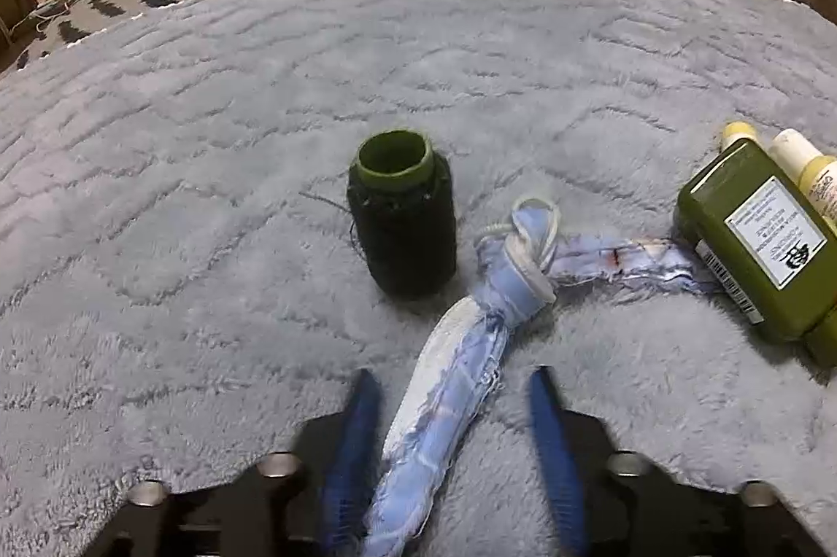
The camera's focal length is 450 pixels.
In reality, the dark green open jar is 1 in wide.
Given the grey fleece blanket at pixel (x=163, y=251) and the knotted light-blue cloth strip, the farther one from the lens is the grey fleece blanket.
In this image, the depth of the dark green open jar is roughly 4 in.
